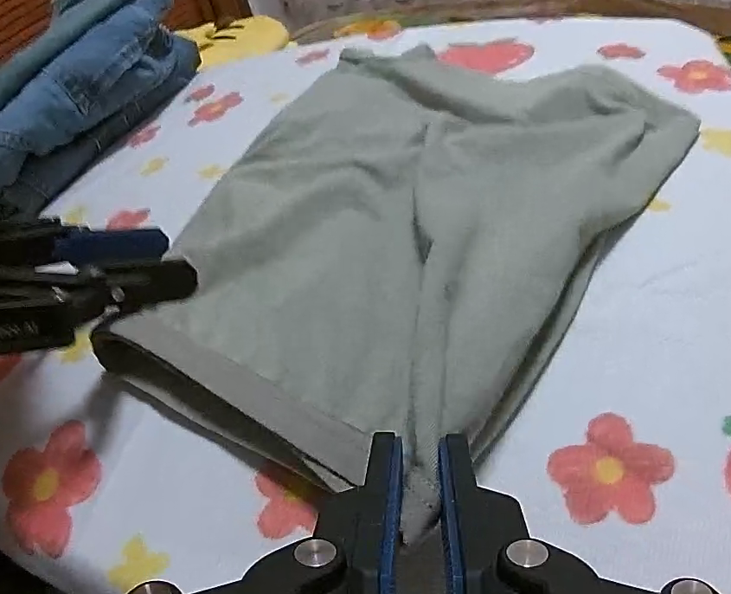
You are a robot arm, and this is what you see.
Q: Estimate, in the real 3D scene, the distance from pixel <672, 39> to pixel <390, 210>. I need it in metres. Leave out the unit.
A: 0.299
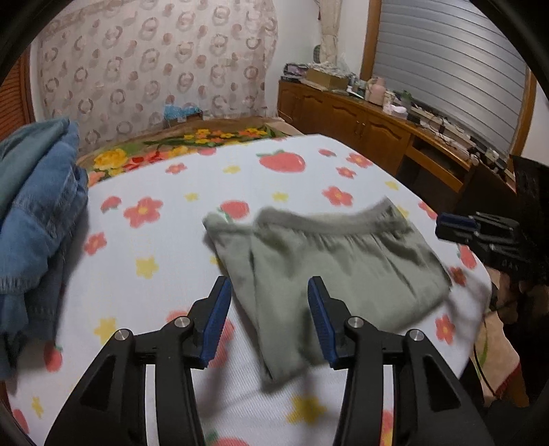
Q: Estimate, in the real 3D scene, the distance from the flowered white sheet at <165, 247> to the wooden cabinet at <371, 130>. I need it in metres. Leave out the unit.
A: 1.440
